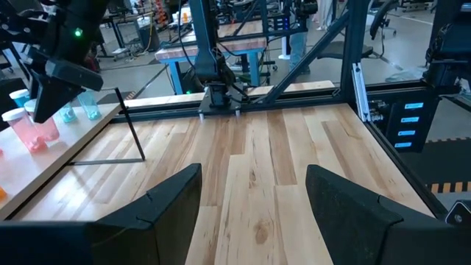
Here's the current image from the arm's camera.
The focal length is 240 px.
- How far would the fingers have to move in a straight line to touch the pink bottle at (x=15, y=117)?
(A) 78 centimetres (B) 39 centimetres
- (B) 39 centimetres
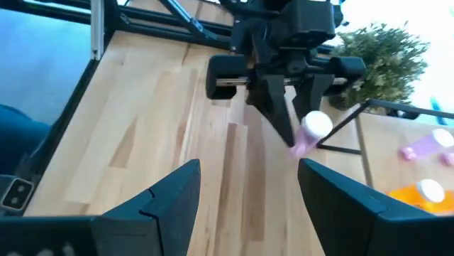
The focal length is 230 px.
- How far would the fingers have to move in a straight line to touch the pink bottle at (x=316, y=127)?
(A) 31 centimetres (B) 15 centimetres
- (B) 15 centimetres
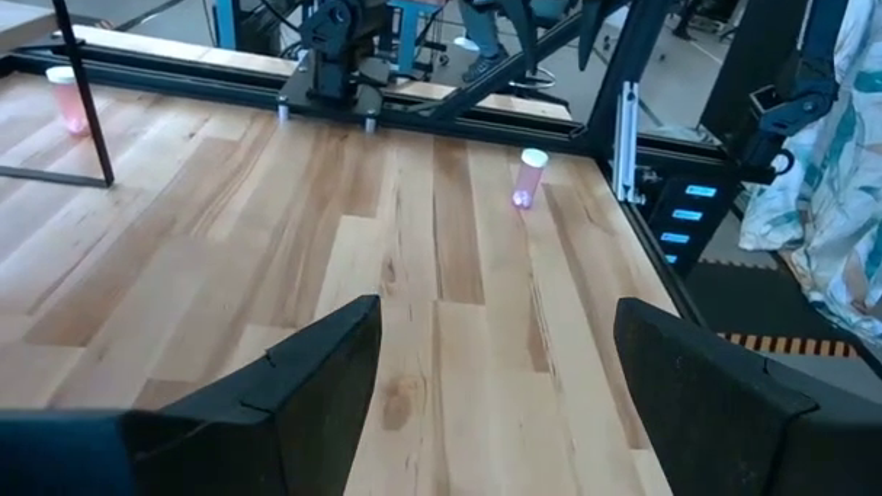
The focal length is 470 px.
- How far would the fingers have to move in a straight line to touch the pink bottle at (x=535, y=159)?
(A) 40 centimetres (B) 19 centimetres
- (A) 40 centimetres
